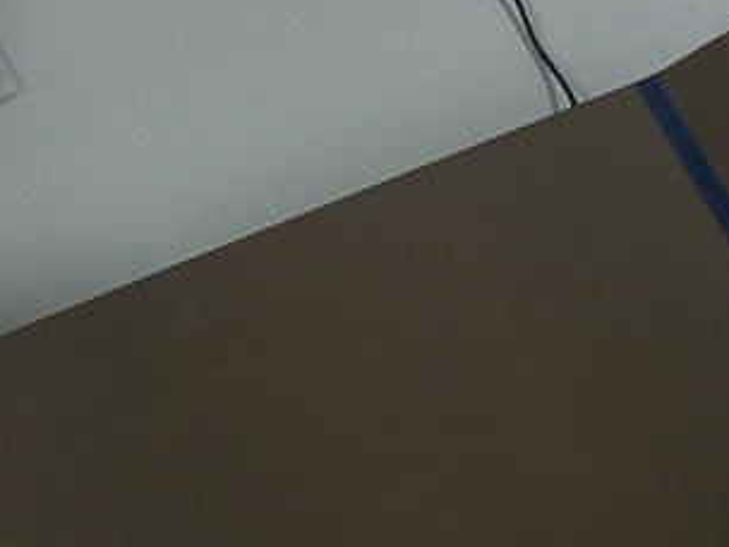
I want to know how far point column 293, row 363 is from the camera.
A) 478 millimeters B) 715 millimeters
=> A) 478 millimeters
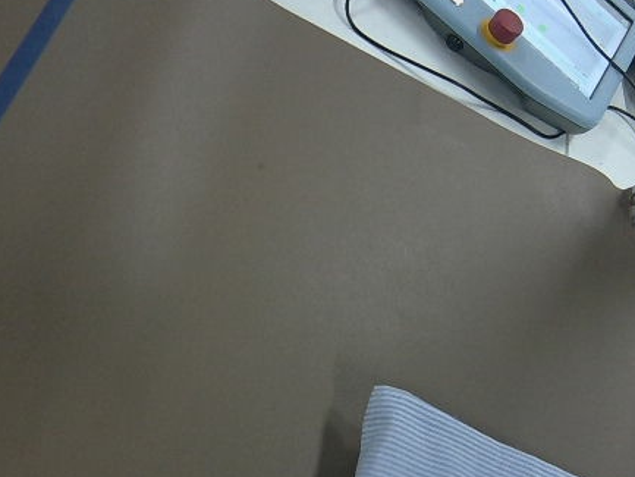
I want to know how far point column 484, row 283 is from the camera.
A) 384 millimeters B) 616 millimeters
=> A) 384 millimeters
